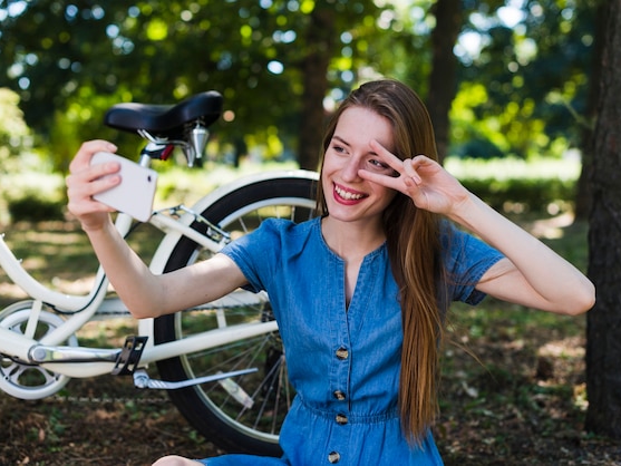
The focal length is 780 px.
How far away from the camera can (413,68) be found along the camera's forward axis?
14586mm

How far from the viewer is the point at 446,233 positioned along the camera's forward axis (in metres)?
2.07

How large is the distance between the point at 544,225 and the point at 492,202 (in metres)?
5.00

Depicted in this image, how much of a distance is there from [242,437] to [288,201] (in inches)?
35.6

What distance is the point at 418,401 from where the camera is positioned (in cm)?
197

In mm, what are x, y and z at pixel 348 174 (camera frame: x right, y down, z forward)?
(92, -143, 1899)

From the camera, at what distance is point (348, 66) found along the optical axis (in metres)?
11.5

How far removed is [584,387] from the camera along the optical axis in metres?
3.67

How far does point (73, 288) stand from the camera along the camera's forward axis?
256 inches

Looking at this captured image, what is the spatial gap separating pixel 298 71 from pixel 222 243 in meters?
7.75

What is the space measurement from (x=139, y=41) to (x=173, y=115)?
660 centimetres

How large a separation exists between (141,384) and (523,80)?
13887 millimetres

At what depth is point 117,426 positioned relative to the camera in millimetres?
3154

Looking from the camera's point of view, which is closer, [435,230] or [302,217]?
[435,230]

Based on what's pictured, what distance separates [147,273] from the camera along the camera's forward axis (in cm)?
177

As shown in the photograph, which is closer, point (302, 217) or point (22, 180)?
point (302, 217)

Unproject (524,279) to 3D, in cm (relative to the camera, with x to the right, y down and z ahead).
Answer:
(53, 11, 193)

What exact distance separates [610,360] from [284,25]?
586 centimetres

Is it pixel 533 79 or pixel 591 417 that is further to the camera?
pixel 533 79

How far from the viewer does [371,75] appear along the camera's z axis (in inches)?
573

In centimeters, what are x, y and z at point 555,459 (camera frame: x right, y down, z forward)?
(91, 84, 289)

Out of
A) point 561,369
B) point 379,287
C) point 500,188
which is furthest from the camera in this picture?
point 500,188

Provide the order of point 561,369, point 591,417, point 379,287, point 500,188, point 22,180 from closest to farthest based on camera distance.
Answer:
point 379,287
point 591,417
point 561,369
point 22,180
point 500,188
